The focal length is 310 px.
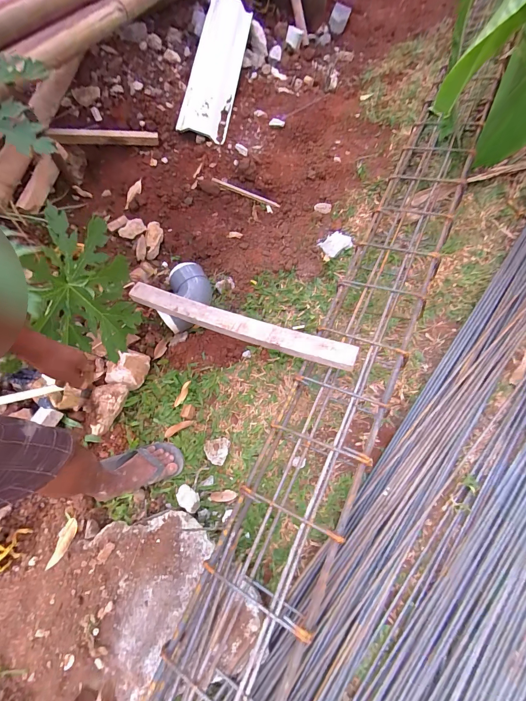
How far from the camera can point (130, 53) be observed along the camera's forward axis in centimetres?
116.2

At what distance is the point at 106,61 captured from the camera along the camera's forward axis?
1.184 meters

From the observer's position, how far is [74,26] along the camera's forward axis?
41.20 inches

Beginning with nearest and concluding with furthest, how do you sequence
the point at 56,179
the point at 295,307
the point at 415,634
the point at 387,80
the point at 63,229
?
the point at 63,229 < the point at 415,634 < the point at 295,307 < the point at 56,179 < the point at 387,80

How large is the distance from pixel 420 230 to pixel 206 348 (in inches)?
33.17

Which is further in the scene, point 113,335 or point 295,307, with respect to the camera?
point 295,307

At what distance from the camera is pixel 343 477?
2.692ft

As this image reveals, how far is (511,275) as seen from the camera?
0.956 metres

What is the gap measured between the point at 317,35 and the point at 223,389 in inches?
71.84

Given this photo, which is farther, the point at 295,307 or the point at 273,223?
the point at 273,223

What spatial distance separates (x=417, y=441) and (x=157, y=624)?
0.722 m

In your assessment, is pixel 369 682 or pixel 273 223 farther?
pixel 273 223

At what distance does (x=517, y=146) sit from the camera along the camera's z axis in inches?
39.52

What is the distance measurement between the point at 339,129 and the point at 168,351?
3.865 ft

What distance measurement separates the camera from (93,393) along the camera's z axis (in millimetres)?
941

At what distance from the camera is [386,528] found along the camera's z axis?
0.713 meters

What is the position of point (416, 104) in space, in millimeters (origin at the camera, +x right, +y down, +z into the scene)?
(627, -1006, 1269)

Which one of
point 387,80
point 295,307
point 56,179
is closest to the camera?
point 295,307

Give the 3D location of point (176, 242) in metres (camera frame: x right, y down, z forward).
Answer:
(-0.324, -0.403, 1.162)

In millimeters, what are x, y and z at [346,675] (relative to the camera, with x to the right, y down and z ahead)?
(175, 683, 653)

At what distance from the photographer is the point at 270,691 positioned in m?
0.610

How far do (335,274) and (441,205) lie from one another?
1.565 feet

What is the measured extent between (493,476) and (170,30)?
205.6 cm
